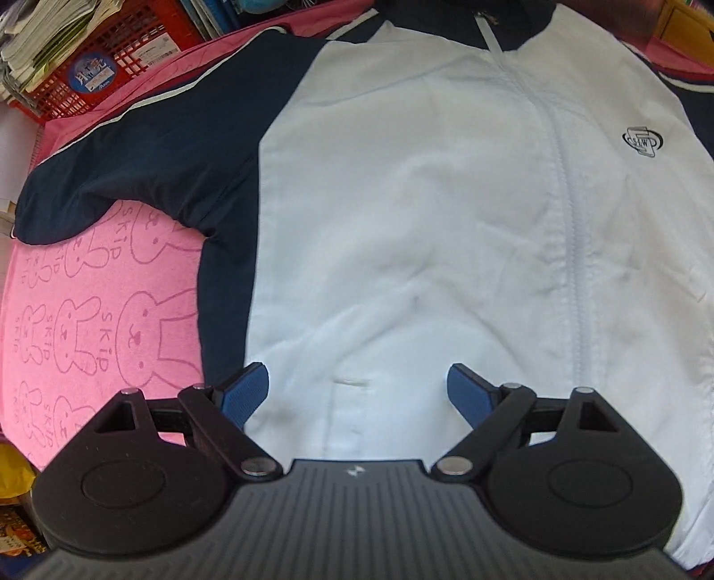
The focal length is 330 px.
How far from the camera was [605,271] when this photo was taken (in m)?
0.155

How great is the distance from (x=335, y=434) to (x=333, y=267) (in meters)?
0.095

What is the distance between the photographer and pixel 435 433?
0.537 feet

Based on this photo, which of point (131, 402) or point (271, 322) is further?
point (271, 322)

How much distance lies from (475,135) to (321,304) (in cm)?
14.6

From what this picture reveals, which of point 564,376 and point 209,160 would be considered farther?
point 209,160

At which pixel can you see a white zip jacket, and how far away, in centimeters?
(446, 214), 18.4 centimeters

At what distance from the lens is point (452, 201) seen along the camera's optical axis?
7.29 inches

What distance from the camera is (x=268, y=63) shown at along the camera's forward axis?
23.0 cm

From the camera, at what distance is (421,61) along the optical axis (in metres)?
0.210

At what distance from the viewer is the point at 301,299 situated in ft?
0.629

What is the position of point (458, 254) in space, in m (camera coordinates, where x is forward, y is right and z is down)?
(0.179, 0.056, -0.023)

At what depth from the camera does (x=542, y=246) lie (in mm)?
169

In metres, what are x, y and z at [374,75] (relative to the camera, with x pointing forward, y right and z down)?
(0.212, 0.012, -0.166)

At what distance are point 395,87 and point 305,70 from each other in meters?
0.078

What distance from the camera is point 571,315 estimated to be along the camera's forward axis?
0.157 metres

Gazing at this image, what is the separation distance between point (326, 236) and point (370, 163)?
2.17 inches

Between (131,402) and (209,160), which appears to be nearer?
(131,402)

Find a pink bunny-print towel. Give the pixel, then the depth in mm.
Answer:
[89,312], 237 mm
